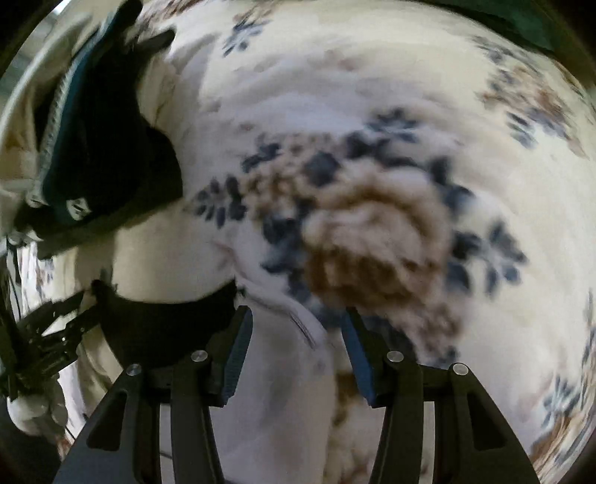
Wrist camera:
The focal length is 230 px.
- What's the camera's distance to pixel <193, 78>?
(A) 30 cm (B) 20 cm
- B
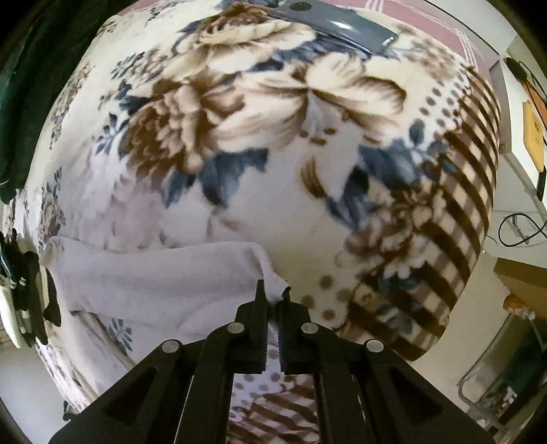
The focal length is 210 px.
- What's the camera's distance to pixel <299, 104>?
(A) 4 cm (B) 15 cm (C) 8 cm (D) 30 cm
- B
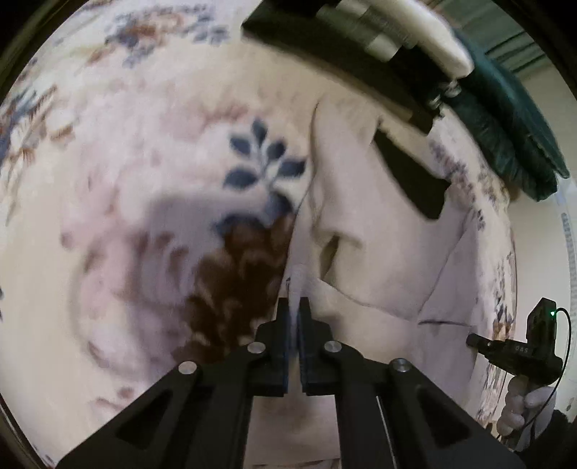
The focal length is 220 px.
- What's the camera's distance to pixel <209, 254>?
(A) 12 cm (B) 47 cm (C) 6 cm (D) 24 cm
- A
